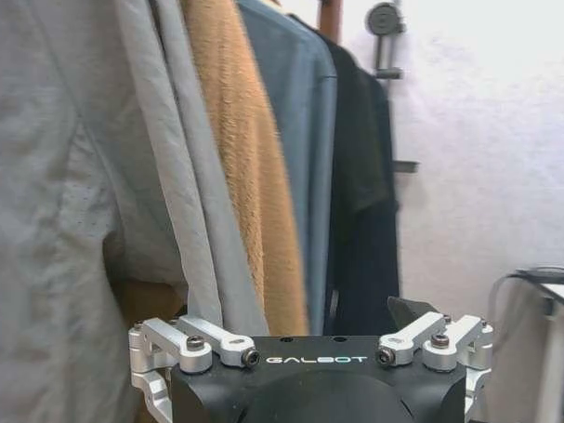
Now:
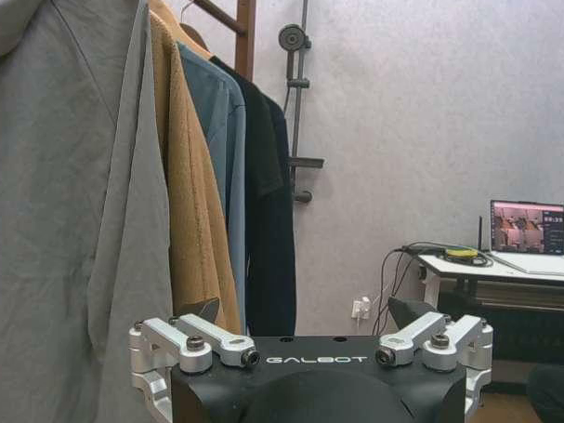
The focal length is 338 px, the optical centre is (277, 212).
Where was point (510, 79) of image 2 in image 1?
out of view
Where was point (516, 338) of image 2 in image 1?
out of view
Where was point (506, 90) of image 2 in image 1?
out of view
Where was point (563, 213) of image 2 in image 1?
out of view
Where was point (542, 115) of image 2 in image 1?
out of view
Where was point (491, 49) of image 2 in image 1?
out of view
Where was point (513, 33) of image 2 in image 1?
out of view
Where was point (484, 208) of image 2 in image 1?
out of view
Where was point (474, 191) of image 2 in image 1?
out of view
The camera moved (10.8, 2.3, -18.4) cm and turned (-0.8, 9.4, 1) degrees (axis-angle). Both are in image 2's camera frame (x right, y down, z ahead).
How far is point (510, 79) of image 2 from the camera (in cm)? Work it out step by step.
Match in image 1: out of view, so can't triangulate
Estimated depth ~ 156.7 cm
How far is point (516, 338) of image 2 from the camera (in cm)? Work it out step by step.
Match in image 1: out of view, so can't triangulate
Estimated depth ~ 144.3 cm
